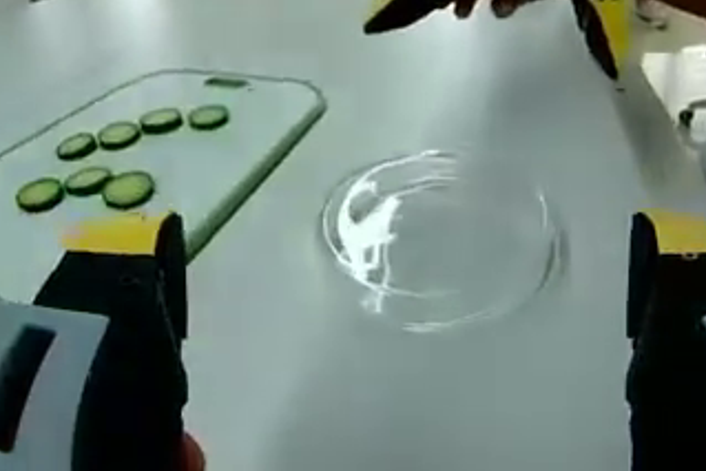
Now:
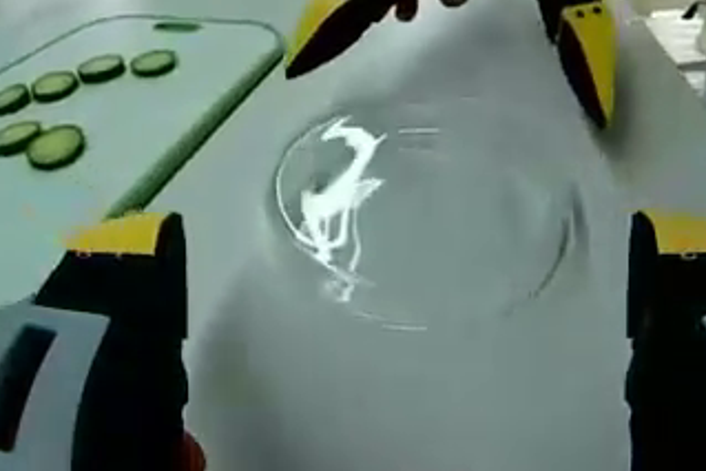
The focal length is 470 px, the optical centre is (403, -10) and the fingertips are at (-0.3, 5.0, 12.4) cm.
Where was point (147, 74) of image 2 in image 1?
[203, 126]
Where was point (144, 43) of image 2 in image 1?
[198, 97]
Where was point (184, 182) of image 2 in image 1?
[244, 218]
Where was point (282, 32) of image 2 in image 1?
[322, 89]
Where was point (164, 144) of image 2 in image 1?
[226, 187]
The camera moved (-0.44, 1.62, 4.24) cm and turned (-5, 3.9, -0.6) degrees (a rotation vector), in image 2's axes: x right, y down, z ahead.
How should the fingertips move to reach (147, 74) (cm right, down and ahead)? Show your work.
In image 1: (203, 126)
Lens distortion: too large to triangulate
Depth ≈ 24.6 cm
Right of the camera ≈ -15.3 cm
Down from the camera ≈ 5.0 cm
Offset = (right, down, depth) - fingertips = (-15.3, 5.0, 24.6) - (-0.3, 5.0, 12.4) = (-15.0, 0.0, 12.2) cm
Between the fingers? no
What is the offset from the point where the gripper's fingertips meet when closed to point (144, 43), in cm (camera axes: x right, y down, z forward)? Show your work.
In image 1: (198, 97)
Lens distortion: too large to triangulate
Depth ≈ 30.0 cm
Right of the camera ≈ -18.7 cm
Down from the camera ≈ 3.8 cm
Offset = (right, down, depth) - fingertips = (-18.7, 3.8, 30.0) - (-0.3, 5.0, 12.4) = (-18.4, -1.2, 17.6) cm
Between the fingers? no
